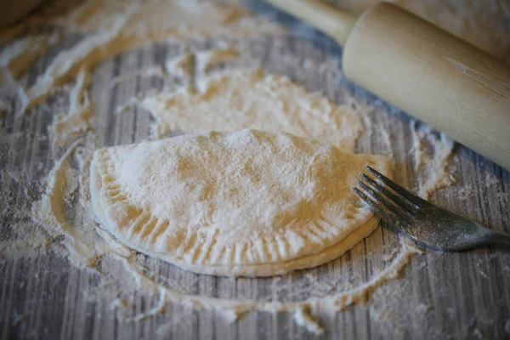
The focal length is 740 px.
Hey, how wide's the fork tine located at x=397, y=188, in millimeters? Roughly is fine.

4 mm.

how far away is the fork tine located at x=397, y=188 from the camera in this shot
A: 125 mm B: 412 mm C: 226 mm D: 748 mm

B

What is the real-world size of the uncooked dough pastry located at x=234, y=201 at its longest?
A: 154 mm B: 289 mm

A

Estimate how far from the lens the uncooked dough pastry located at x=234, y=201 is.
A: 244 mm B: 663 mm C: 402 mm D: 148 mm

C

